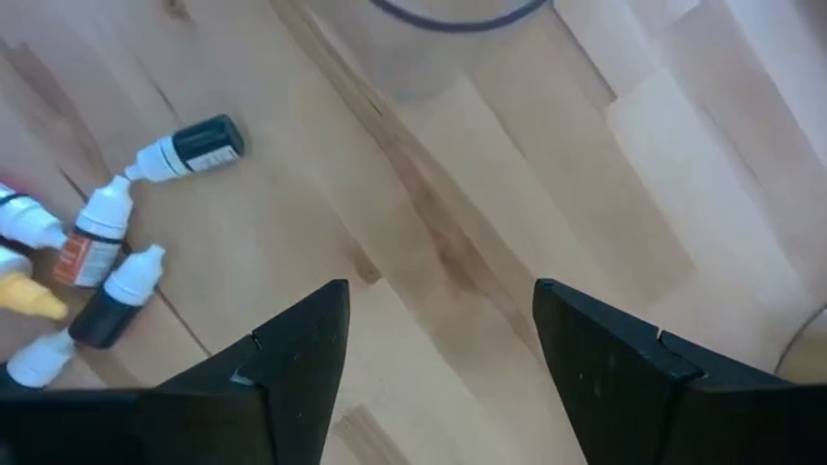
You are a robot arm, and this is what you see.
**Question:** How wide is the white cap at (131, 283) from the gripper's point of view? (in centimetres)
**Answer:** Approximately 1.6 cm

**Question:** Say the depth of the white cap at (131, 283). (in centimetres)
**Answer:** Approximately 17.7 cm

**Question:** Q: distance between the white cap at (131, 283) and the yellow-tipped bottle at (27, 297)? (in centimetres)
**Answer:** Approximately 3.7 cm

